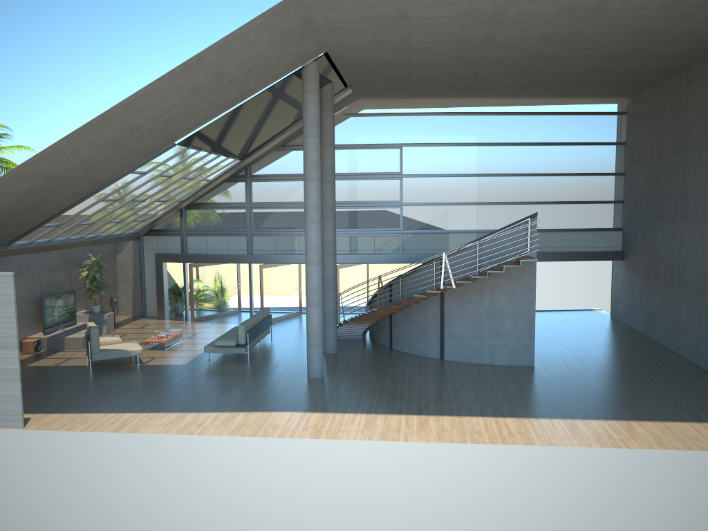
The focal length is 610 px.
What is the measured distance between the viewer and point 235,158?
58.1 feet

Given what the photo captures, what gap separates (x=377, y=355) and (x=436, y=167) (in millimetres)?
6865

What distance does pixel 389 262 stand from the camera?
19451 millimetres

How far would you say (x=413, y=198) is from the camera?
19524 millimetres

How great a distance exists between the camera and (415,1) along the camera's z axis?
990cm

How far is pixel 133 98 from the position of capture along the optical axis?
10.1 metres

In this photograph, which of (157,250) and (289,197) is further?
(157,250)

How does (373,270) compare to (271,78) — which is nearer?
(271,78)

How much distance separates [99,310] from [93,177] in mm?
7338

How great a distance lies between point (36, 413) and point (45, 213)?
4.49 metres

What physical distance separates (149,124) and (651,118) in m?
13.7

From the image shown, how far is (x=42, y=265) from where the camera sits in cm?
1744

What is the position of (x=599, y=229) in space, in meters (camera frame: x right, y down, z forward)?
(7.94, -1.18, 19.86)

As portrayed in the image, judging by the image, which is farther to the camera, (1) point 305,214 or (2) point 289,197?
(2) point 289,197

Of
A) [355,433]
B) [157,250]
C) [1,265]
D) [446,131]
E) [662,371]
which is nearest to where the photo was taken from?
[355,433]

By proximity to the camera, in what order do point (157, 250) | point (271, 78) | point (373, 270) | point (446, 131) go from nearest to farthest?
point (271, 78)
point (446, 131)
point (157, 250)
point (373, 270)

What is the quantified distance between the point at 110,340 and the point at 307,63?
8.34 metres

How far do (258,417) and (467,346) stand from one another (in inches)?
231

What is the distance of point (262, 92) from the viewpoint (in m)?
13.3

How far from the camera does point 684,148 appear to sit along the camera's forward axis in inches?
600

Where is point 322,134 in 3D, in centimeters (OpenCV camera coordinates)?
(-80, -332, 1553)

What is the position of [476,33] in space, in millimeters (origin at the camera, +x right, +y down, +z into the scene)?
(2368, -4475, 11829)

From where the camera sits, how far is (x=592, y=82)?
16791mm
